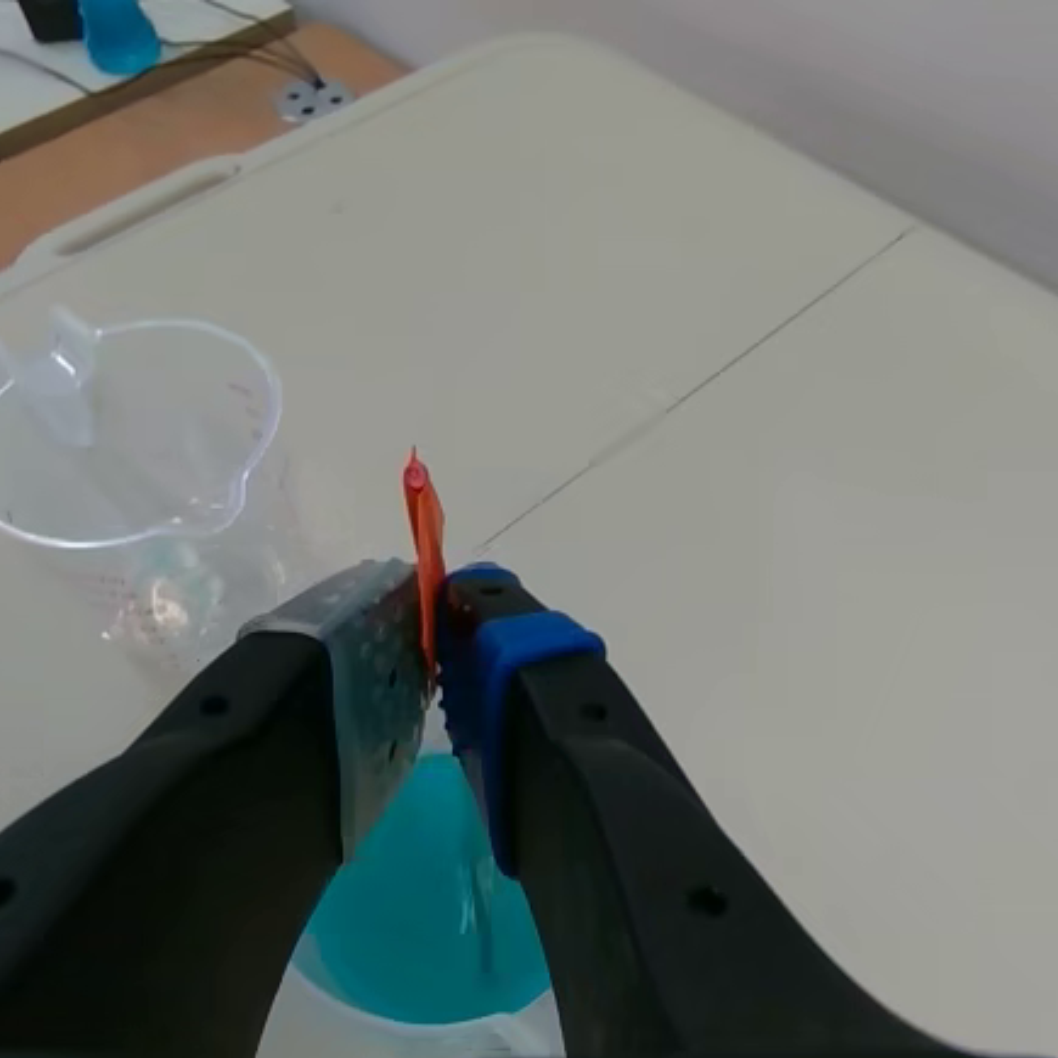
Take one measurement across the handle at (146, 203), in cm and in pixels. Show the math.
Real size ~ 12.4 cm
Edges: (16, 266), (239, 159)
Apparent size = sqrt((239 - 16)**2 + (266 - 159)**2) = 247 px
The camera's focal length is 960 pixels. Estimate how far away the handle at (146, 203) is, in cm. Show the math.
Distance = focal length * real size / apparent size = 960 * 12.4 / 247 = 48.2 cm
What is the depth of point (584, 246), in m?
0.45
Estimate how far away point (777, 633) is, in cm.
34.0
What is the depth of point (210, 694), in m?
0.09
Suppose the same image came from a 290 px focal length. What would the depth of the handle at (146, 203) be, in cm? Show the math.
Distance = focal length * real size / apparent size = 290 * 12.4 / 247 = 14.6 cm
